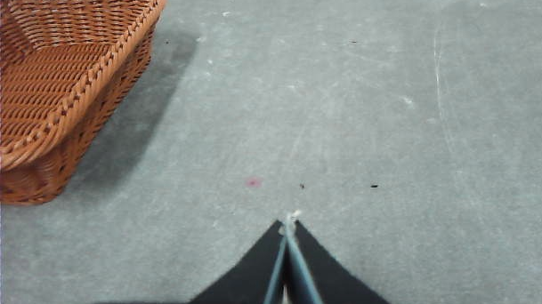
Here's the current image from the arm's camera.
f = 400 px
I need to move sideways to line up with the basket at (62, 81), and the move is 0.226 m to the left.
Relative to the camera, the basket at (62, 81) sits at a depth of 0.400 m.
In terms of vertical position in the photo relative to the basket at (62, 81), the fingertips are further down.
